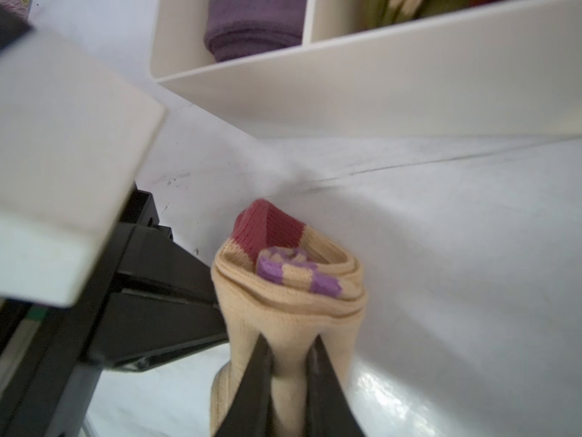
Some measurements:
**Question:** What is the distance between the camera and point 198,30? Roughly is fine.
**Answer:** 0.11 metres

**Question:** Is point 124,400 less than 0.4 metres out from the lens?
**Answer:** Yes

